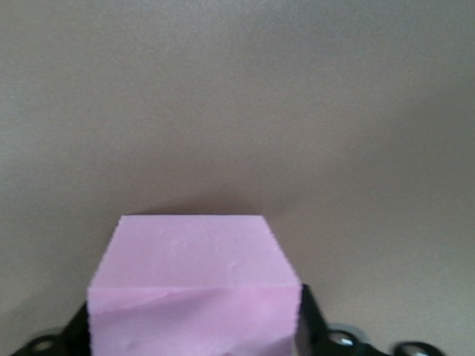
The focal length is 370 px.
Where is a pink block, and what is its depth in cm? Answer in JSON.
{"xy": [194, 295], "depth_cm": 10.5}
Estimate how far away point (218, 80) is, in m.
0.15
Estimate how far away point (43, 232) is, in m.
0.16
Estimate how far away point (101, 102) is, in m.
0.15
